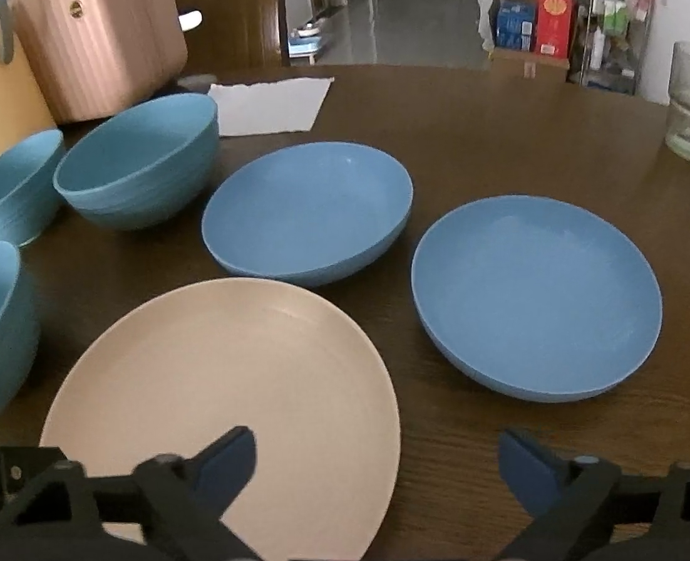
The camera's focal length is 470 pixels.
Estimate how far from the lens the surface at (428, 181) is. Give it in centimetres.
~35.9 centimeters
Between the surface at (533, 24) and the surface at (355, 305), how far is it? Give it in centimetres.
~172.2 centimeters
Does the camera see the surface at (355, 305) from a shorter distance than the surface at (601, 452)? (Y/N)
N
